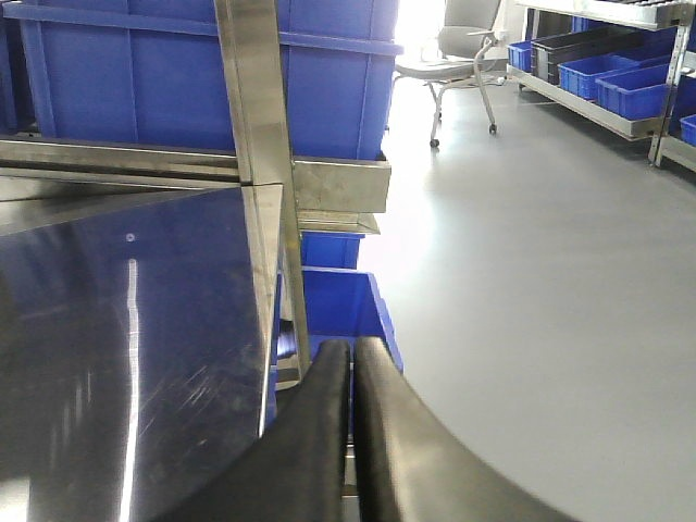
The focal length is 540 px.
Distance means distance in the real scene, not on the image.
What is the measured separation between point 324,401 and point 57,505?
25.4 cm

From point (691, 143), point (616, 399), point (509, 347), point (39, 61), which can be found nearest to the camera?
point (39, 61)

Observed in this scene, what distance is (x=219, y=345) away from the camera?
1.257 feet

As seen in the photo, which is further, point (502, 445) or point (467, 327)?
point (467, 327)

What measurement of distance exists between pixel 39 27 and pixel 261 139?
296 millimetres

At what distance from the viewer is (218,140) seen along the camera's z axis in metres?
0.734

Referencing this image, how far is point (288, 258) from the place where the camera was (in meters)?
0.690

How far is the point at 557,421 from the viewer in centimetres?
135.2

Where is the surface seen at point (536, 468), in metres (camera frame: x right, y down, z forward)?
(0.429, 0.510, 1.230)

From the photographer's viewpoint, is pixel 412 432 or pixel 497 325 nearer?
pixel 412 432

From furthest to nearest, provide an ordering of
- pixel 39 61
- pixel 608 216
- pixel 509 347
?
1. pixel 608 216
2. pixel 509 347
3. pixel 39 61

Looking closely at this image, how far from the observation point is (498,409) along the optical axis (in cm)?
139.3

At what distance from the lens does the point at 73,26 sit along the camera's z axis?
0.651 m

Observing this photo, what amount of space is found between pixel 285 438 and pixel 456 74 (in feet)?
11.467

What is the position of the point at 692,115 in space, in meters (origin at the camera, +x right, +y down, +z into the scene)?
(1.684, -0.624, 2.650)

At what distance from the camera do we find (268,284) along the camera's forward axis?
45.7 cm

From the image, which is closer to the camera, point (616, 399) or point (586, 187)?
point (616, 399)

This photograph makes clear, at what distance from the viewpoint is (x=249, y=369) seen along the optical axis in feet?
1.178

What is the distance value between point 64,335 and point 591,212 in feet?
7.944

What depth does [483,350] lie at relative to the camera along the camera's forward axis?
5.273 feet

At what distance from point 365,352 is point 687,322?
6.290ft

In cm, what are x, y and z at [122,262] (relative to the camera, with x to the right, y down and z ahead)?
(-20.6, 1.8, 49.8)

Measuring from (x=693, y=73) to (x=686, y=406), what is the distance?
1.885 meters
